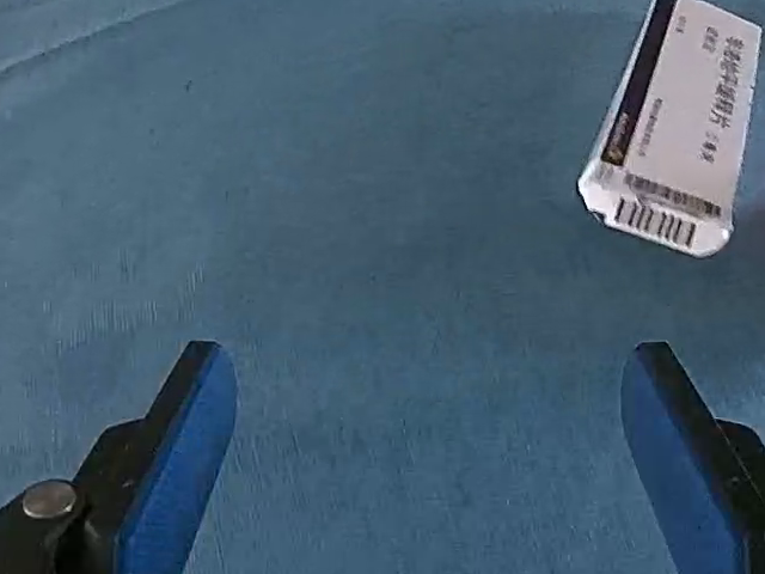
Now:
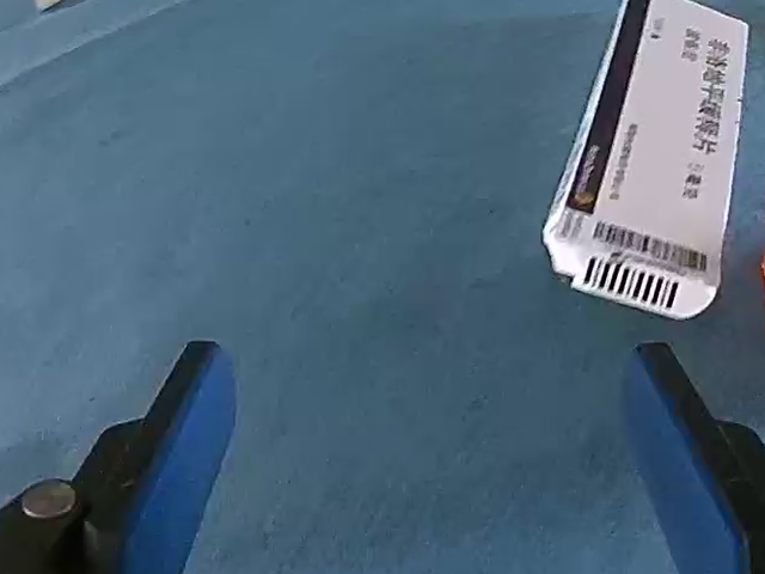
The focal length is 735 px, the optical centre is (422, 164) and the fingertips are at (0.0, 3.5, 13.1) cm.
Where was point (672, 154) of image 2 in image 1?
[692, 125]
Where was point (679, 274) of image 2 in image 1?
[697, 217]
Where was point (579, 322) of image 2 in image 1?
[607, 257]
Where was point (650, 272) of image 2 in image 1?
[672, 214]
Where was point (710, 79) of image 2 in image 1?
[726, 68]
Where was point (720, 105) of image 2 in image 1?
[734, 90]
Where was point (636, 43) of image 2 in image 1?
[662, 34]
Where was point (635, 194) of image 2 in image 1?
[659, 154]
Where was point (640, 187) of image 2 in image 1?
[663, 148]
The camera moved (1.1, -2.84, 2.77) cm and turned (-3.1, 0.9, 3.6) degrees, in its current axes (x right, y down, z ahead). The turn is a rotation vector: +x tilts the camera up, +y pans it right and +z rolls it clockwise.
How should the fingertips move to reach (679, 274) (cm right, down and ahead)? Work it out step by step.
Same point in image 1: (697, 217)
Lens distortion: small
Corrected for the turn = (697, 217) rotated by (3.1, -0.9, -3.6) degrees = (685, 160)
Parallax in y = 160 - 274 = -114 px
Pixels from centre = 160 - 164 = -4 px
Depth = (focal length * move down - pixels from centre * move ahead) / parallax = (735 * (-2.84) - (-4) * 2.77) / (-114) = (-2087.4 - (-11.08)) / (-114) = -2076.32 / (-114) = 18.2 cm
Right of the camera: about 6.7 cm
Down from the camera: about 2.9 cm
Offset = (right, down, depth) - fingertips = (6.7, 2.9, 18.2) - (0.0, 3.5, 13.1) = (6.7, -0.6, 5.1) cm
Between the fingers? no
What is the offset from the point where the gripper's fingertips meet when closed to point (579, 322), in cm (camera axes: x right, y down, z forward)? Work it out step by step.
Same point in image 1: (607, 257)
Lens distortion: small
Corrected for the turn = (607, 257) rotated by (3.1, -0.9, -3.6) degrees = (598, 205)
Parallax in y = 205 - 322 = -117 px
Pixels from centre = 205 - 164 = 41 px
Depth = (focal length * move down - pixels from centre * move ahead) / parallax = (735 * (-2.84) - 41 * 2.77) / (-117) = (-2087.4 - 113.57) / (-117) = -2200.97 / (-117) = 18.8 cm
Right of the camera: about 4.1 cm
Down from the camera: about 4.2 cm
Offset = (right, down, depth) - fingertips = (4.1, 4.2, 18.8) - (0.0, 3.5, 13.1) = (4.1, 0.7, 5.7) cm
Between the fingers? no
